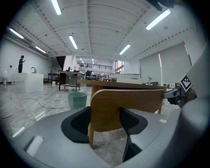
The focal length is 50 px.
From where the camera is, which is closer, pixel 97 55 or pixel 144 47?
pixel 144 47

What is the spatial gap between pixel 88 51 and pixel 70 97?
4414mm

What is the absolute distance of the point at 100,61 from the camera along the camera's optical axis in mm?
5751

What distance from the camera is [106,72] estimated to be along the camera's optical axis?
19.754 feet

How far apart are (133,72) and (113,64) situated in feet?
9.241

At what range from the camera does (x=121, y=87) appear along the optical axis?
0.168 metres

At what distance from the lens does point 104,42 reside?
8.624ft

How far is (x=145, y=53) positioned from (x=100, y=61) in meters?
4.668

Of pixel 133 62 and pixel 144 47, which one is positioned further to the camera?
pixel 133 62

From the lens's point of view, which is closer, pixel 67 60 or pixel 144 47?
pixel 144 47

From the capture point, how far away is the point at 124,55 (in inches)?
156.62

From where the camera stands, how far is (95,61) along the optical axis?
573.6cm

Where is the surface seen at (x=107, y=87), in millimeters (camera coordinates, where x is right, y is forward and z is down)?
(11, 165, 13)

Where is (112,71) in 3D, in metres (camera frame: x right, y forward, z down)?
(0.987, 5.930, -1.492)

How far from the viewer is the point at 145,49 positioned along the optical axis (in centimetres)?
246.0

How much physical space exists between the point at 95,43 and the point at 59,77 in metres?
2.876

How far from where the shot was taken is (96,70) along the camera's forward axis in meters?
5.871

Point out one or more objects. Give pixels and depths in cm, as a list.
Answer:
- green bin [77,99]: 44.8 cm
